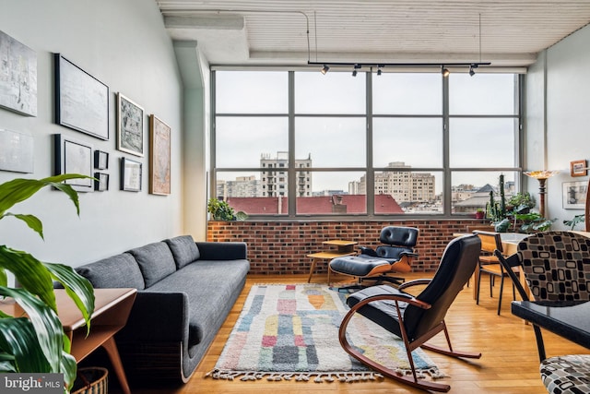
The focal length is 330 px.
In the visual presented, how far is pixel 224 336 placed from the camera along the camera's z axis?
2.75 metres

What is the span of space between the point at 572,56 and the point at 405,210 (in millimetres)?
3183

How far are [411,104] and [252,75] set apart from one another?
107 inches

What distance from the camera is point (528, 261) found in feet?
5.20

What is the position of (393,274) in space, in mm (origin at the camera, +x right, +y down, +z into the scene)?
(1472, 1161, 4930)

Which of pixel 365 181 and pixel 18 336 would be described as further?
pixel 365 181

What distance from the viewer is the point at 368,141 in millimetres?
5473

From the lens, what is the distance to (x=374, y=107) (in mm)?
5508

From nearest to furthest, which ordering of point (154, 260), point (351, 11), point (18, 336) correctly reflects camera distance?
point (18, 336)
point (154, 260)
point (351, 11)

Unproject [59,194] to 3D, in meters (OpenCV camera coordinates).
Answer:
(-1.56, -0.02, 2.18)

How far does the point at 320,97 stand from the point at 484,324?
3977 millimetres

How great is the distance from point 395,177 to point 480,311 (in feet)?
8.58

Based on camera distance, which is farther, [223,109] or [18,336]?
[223,109]

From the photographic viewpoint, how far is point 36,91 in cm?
196

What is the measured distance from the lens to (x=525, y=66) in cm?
549

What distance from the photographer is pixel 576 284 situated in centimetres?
155

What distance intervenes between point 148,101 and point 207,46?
61.8 inches

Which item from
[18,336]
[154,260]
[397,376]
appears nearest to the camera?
[18,336]

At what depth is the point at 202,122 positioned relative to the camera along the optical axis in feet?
16.1

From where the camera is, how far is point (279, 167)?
5.44m

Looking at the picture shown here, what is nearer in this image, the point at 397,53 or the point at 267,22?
the point at 267,22

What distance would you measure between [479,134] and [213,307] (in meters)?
5.26

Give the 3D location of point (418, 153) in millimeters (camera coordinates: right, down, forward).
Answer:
(2067, -728, 5523)
